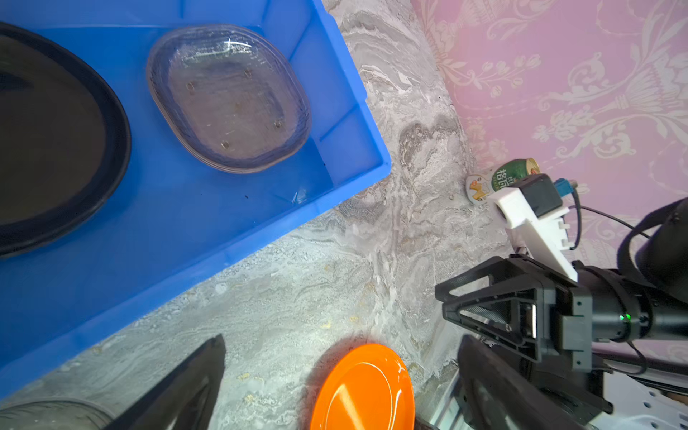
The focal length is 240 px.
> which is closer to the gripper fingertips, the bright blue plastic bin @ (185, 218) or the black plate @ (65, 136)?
bright blue plastic bin
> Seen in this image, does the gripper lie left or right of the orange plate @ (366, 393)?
left
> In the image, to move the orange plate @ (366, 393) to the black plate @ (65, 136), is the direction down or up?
up
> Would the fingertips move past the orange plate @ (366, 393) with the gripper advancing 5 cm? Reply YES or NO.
NO
